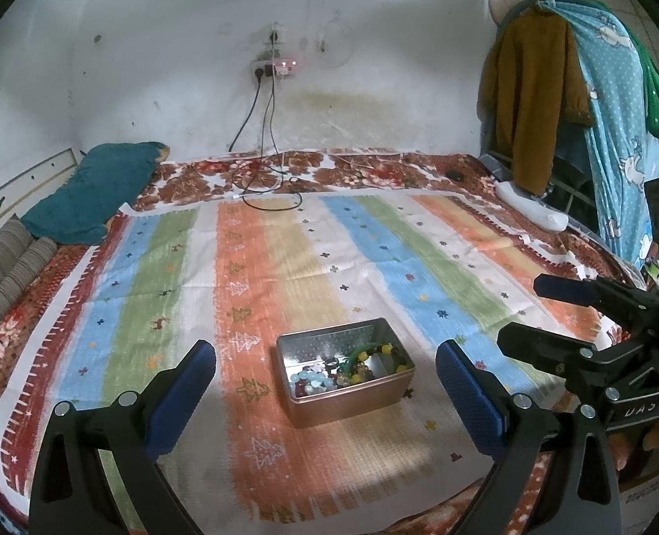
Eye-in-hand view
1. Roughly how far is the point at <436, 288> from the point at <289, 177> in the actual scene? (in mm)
roughly 689 millimeters
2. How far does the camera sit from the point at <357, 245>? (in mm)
That's 623 millimeters.
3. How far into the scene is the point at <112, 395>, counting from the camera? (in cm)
That's 24.8 centimeters.
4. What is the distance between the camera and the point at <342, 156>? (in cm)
Close to 111.7 centimeters.
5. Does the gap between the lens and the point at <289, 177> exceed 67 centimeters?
Yep.
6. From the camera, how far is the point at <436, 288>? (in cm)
Somewhere near 51.4 centimeters.
